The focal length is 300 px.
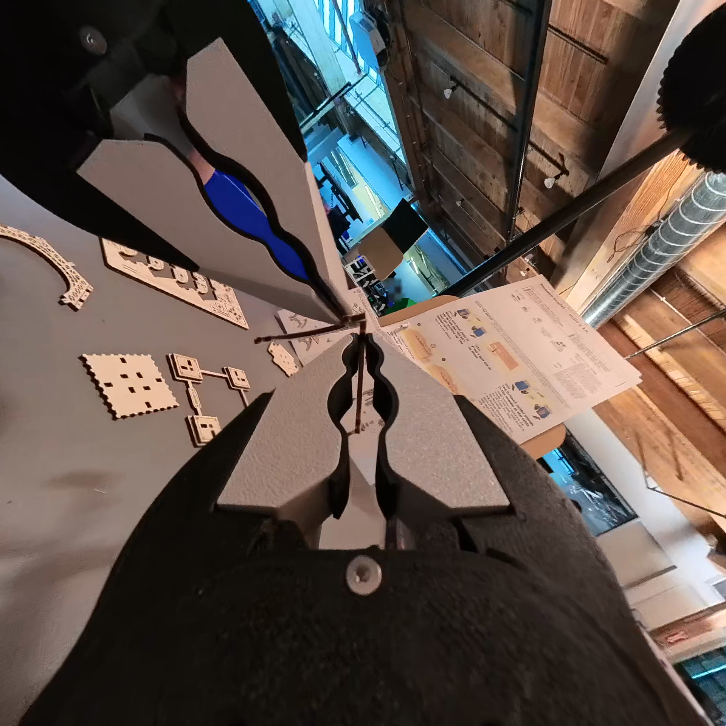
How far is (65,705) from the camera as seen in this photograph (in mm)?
40

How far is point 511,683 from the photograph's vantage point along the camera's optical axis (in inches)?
1.55

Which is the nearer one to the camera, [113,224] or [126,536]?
[113,224]

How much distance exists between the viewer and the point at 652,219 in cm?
241.7

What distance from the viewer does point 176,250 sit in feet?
0.354

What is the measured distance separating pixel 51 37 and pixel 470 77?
17.037 feet

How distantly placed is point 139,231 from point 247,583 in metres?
0.112

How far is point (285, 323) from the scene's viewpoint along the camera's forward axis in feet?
1.669

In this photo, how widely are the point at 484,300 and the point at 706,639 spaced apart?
7196mm

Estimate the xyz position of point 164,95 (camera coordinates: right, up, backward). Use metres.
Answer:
(-0.072, 0.097, -0.110)

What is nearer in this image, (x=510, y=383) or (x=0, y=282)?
(x=0, y=282)

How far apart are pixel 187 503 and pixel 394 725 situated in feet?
0.167

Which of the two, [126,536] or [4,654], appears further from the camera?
[126,536]

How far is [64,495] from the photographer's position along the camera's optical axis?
5.64 inches

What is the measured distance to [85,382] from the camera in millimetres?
183

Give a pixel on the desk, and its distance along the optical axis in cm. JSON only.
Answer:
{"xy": [47, 452], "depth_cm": 14.7}

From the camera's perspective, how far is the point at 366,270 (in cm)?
215.4

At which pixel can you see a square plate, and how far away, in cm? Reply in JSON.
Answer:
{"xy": [127, 385], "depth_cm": 20.2}

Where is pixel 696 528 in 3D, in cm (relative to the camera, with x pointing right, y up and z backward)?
(546.8, -272.0, -499.7)
